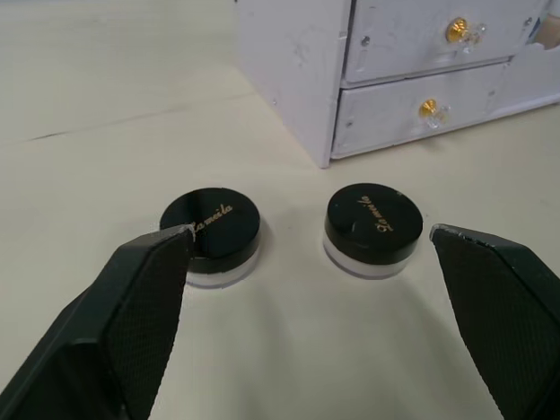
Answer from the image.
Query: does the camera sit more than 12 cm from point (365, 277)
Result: Yes
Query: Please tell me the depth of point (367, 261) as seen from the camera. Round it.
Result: Approximately 18 cm
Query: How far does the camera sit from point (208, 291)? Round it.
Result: Approximately 19 cm
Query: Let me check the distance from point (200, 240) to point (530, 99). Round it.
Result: Approximately 33 cm
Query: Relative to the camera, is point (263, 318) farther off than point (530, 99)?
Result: No
